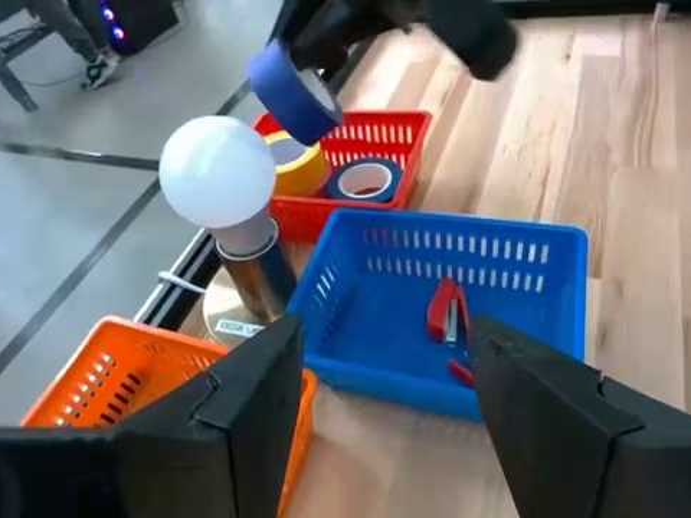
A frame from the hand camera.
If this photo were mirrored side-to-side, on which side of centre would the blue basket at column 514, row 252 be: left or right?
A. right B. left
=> B
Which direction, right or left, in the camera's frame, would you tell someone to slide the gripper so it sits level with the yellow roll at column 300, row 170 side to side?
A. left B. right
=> A
